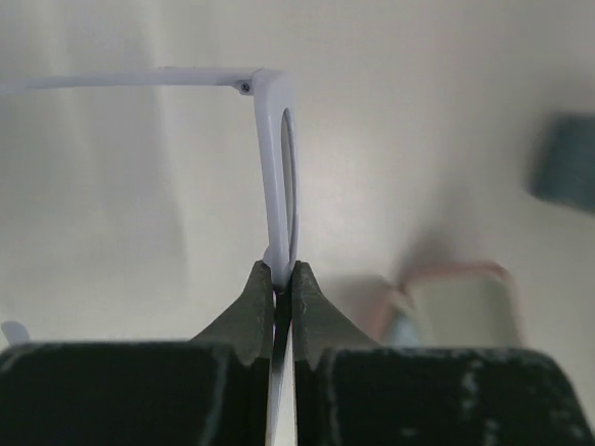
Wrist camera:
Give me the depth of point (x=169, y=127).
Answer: Point (x=169, y=127) lies at roughly 21.8 cm from the camera.
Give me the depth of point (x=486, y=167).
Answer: Point (x=486, y=167) lies at roughly 29.0 cm from the camera.
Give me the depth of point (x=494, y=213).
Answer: Point (x=494, y=213) lies at roughly 30.4 cm from the camera.
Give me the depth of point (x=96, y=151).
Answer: Point (x=96, y=151) lies at roughly 21.0 cm from the camera.
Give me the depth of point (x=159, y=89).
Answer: Point (x=159, y=89) lies at roughly 21.2 cm from the camera.
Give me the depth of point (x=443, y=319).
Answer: Point (x=443, y=319) lies at roughly 29.9 cm from the camera.
